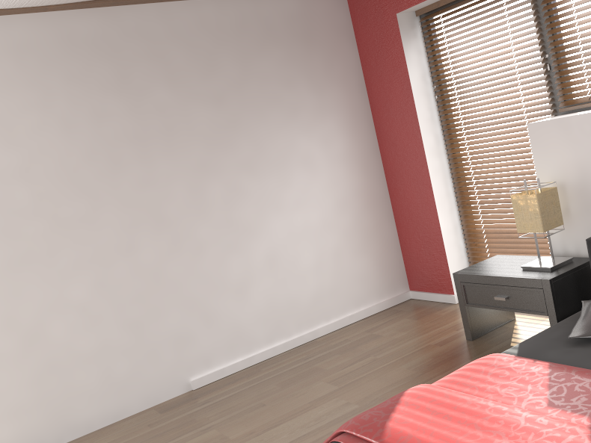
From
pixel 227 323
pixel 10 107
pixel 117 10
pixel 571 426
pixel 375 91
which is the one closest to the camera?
pixel 571 426

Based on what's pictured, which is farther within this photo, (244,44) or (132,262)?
(244,44)

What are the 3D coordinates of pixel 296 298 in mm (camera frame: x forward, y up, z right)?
(4695, -545, 9)

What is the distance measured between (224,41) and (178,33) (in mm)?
317

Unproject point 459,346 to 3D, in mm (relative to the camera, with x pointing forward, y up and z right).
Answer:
(3914, -744, 978)

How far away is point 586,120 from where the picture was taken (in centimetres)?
343

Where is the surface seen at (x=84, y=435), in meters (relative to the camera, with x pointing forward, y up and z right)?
(3.93, -1.26, -1.23)

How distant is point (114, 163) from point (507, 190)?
99.5 inches

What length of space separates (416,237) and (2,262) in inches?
111

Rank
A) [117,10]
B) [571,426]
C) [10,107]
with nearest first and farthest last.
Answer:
[571,426]
[10,107]
[117,10]

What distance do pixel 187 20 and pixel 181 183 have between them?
41.6 inches

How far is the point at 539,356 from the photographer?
8.84ft

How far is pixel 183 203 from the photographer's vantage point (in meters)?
4.28

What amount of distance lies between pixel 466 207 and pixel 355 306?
1097mm

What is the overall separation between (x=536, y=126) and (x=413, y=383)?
62.7 inches

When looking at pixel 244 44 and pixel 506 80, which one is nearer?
pixel 506 80

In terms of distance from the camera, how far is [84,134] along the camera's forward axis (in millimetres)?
3980

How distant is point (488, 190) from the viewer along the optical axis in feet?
14.8

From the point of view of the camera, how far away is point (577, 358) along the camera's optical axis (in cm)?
259

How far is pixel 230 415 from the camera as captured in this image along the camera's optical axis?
3701 millimetres

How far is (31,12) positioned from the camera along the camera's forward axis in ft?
11.6

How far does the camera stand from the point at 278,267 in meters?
4.62

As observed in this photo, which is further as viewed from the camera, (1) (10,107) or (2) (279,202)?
(2) (279,202)
